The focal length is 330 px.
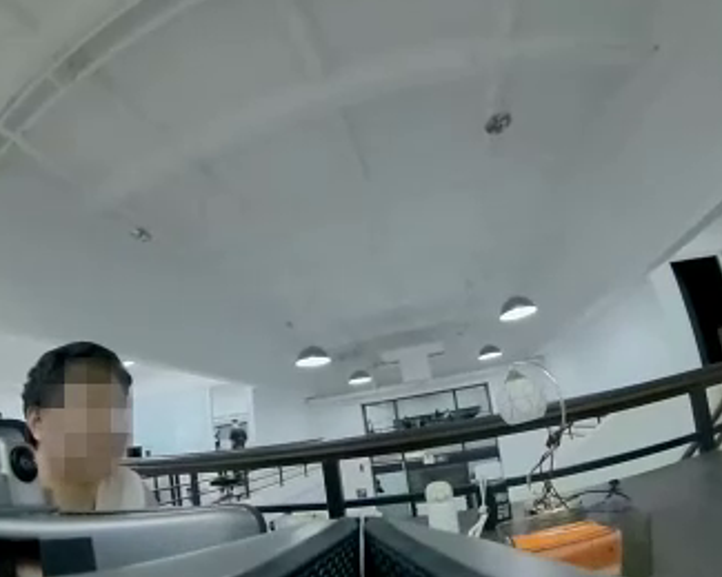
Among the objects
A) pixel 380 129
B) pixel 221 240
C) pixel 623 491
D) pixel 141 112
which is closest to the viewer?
pixel 623 491

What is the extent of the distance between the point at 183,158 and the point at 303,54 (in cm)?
137.6

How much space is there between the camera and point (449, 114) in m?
2.927

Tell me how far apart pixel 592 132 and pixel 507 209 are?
1304 millimetres

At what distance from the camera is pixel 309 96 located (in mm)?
2647

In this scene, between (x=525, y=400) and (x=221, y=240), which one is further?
(x=221, y=240)

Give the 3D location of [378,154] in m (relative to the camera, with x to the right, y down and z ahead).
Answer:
(0.167, -1.293, 3.224)

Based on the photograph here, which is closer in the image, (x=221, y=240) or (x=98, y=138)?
(x=98, y=138)

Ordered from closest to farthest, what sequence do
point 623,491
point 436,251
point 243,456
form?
1. point 623,491
2. point 243,456
3. point 436,251

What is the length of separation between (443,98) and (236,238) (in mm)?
2557

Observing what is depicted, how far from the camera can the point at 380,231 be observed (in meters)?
4.076

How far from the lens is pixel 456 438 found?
40.09 inches

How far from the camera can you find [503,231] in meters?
4.307

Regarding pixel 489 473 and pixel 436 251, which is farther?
pixel 436 251

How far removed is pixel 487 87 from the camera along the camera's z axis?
2.702 meters

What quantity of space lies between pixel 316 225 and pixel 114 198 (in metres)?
2.126

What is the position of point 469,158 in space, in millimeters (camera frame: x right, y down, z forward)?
(1096, -1354, 3370)

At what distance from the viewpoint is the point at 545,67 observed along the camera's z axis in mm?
2517

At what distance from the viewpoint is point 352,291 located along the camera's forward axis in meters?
4.949

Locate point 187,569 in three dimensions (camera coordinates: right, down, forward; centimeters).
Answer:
(-4.1, 6.3, 5.5)

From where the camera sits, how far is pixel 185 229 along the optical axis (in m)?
3.511

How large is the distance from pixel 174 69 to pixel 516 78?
268.3cm

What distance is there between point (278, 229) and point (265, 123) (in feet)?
4.213
